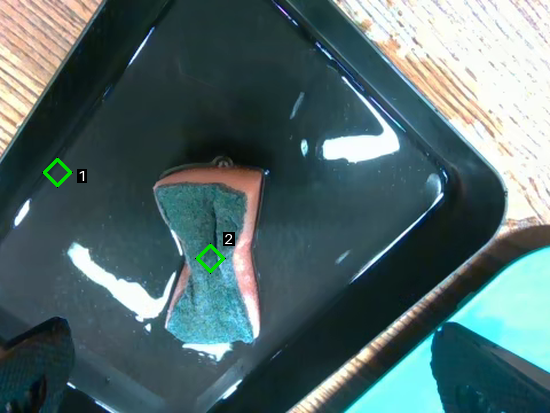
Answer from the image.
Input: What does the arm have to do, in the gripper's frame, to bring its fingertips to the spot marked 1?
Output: Left: 10.4 cm, up: 0.2 cm and forward: 11.5 cm.
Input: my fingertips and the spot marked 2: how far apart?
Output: ~8.7 cm.
